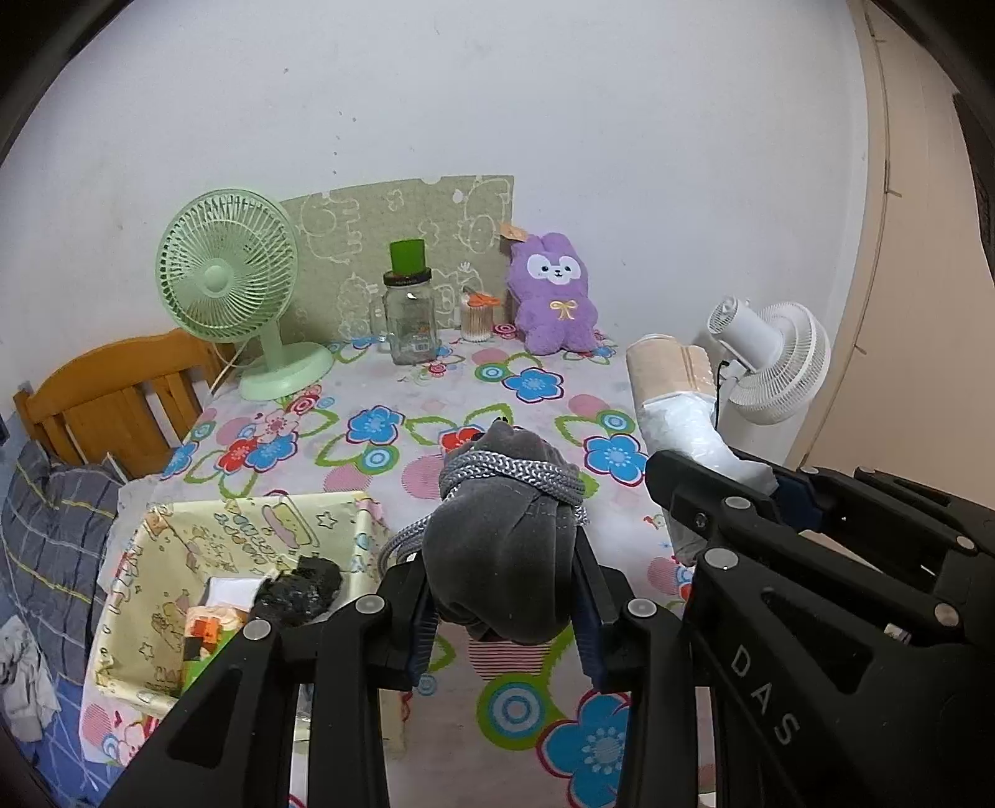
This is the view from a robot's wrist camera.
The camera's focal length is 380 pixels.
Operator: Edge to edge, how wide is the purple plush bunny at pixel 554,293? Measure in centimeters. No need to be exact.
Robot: 14
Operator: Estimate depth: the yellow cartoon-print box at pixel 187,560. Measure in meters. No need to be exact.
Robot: 0.22
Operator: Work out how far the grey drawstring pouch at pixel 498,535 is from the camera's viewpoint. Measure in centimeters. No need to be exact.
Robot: 8
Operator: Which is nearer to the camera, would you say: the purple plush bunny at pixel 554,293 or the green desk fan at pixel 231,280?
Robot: green desk fan
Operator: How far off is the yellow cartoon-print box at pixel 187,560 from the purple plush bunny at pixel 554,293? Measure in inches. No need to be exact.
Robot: 23
